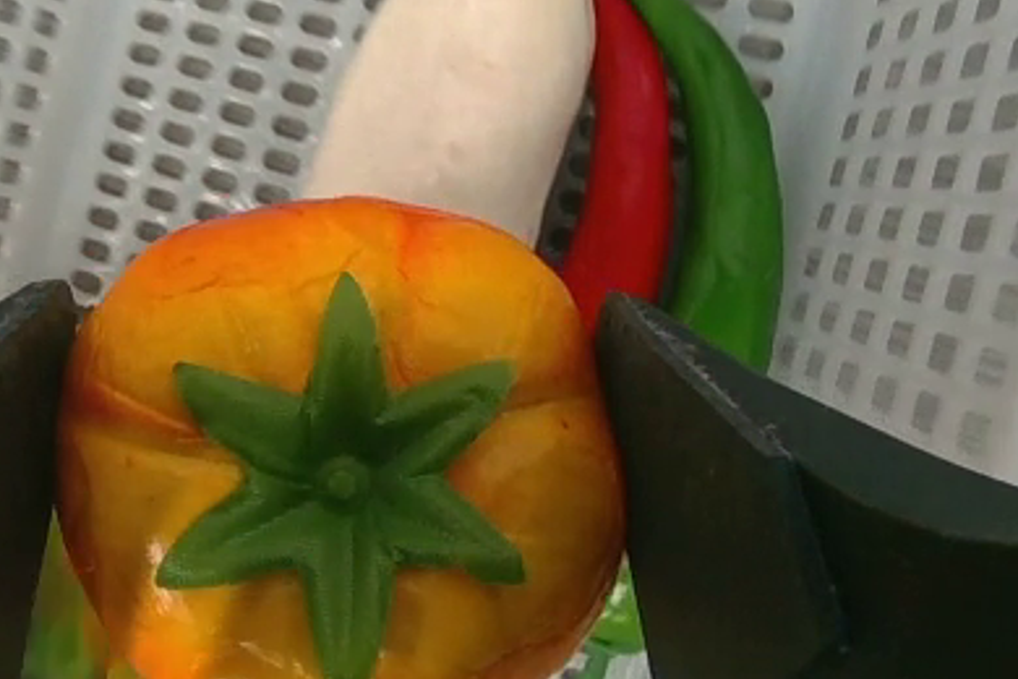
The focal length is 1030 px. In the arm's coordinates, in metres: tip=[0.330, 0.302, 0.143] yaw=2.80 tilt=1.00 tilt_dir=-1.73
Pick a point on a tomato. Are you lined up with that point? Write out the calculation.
Tomato: pixel (343, 476)
Where the gripper would land if lowered straight down: (339, 320)
Gap right in the picture ~ 0.012 m
Gap up in the picture ~ -0.016 m
Picture right, in the arm's axes = (cos(yaw), sin(yaw)) = (cos(2.80), sin(2.80)) = (-0.942, 0.335)
Picture up, in the arm's axes = (-sin(yaw), cos(yaw)) = (-0.335, -0.942)
Move = gap right * picture right + gap up * picture up = 0.012 * (-0.942, 0.335) + (-0.016) * (-0.335, -0.942) = (-0.006, 0.019) m
Target = tip + move = (0.330, 0.302) + (-0.006, 0.019) = (0.324, 0.321) m
Length of the move = sqrt((-0.006)**2 + 0.019**2) = 0.01992 m
Lined up (within 0.02 m)? 0.01992 < 0.02, so yes
